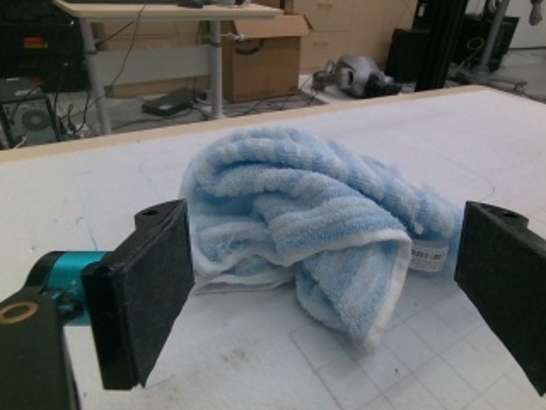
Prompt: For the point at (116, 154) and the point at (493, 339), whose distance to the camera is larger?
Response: the point at (116, 154)

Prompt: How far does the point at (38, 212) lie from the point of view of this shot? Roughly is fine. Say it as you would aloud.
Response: two hundred sixty-four millimetres

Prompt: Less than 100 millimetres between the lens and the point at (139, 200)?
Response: no

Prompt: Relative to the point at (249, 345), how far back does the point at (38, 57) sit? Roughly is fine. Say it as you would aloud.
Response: one thousand eight hundred fifty-seven millimetres

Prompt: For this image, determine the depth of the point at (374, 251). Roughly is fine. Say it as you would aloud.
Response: one hundred seventy-seven millimetres

